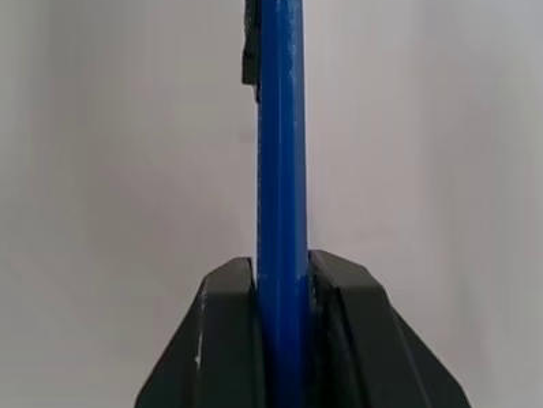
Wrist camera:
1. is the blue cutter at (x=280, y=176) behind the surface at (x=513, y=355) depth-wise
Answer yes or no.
no
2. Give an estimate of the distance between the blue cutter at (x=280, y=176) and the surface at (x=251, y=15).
About 2.7 centimeters.
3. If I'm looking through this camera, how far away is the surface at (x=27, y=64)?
Maybe 15.6 centimeters.
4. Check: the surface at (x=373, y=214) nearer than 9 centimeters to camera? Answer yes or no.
no
